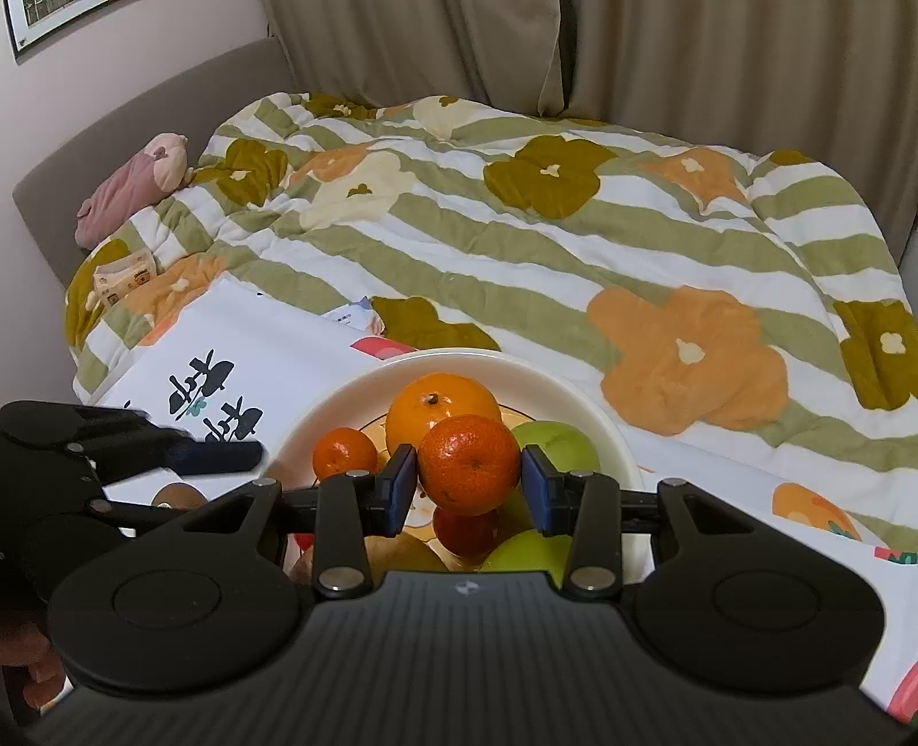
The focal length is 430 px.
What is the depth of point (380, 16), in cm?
103.4
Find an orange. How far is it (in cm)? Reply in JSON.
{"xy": [466, 457], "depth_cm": 13.3}
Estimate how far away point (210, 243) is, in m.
0.86
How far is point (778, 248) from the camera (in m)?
0.52
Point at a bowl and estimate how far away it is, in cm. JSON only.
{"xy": [527, 392], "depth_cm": 24.5}
